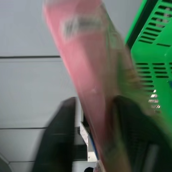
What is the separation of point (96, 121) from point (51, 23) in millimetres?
67

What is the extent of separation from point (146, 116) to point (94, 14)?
0.228 ft

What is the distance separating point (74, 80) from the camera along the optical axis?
0.286 ft

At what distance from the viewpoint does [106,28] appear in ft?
0.310

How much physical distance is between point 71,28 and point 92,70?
0.093ft

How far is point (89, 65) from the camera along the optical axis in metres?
0.084

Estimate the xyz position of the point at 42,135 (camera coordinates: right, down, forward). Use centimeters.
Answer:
(-2.1, 2.4, 6.9)

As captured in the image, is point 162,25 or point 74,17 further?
point 162,25

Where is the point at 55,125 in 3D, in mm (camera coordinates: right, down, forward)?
(-16, 20, 71)

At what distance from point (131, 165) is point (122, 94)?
0.157ft

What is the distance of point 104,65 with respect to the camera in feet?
0.299

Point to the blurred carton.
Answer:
(89, 71)

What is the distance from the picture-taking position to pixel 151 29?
29.8 cm

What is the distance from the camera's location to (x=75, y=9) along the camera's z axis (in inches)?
3.38

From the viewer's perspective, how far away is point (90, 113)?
0.086 meters

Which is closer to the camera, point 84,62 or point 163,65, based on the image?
point 84,62

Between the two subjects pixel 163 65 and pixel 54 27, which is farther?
pixel 163 65

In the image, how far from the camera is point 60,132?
0.069 meters
